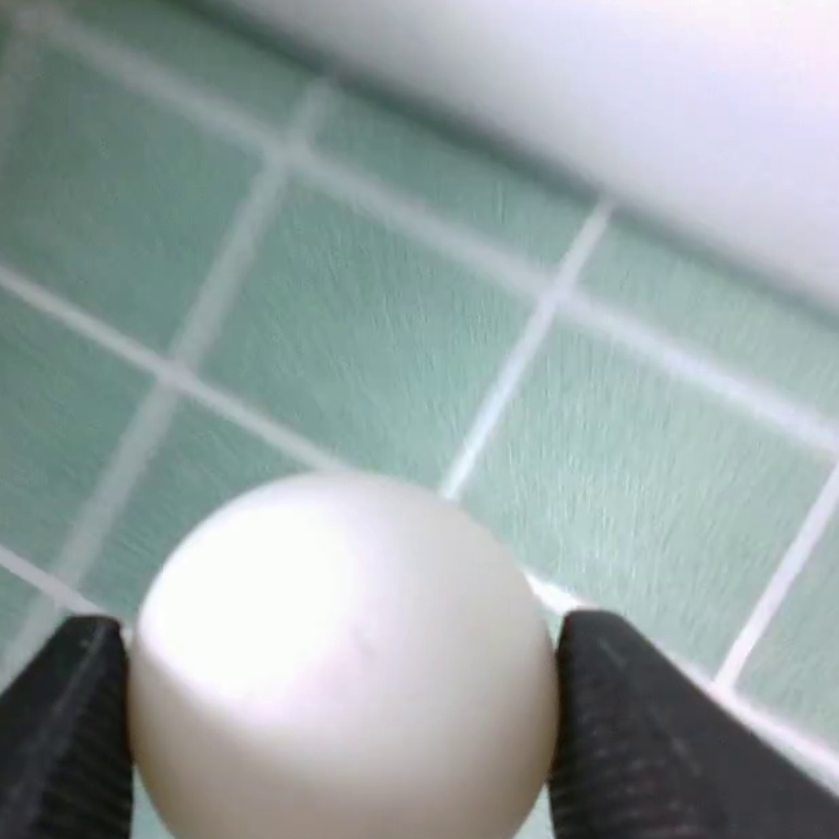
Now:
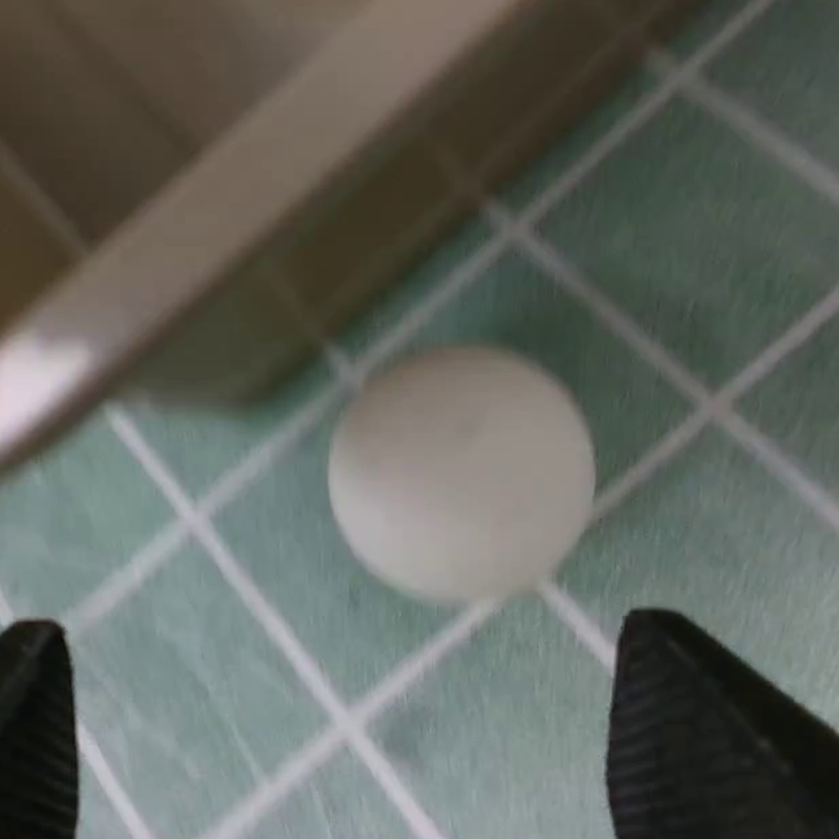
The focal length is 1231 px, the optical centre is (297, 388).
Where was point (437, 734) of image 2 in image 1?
out of view
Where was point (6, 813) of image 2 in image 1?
on the gripper
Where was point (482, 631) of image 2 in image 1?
out of view
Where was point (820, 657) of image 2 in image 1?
out of view
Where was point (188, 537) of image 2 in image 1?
out of view
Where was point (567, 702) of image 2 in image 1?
out of view
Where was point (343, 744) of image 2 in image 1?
out of view
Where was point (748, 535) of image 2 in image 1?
out of view
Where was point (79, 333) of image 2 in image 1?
out of view
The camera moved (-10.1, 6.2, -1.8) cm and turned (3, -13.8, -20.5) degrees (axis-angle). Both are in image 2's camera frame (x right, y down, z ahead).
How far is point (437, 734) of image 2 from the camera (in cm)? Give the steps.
Match in image 1: out of view, so can't triangulate
Estimated depth ≈ 18.5 cm
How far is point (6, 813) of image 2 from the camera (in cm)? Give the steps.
Match in image 1: it moves with the camera, so can't triangulate
Estimated depth ≈ 9.6 cm
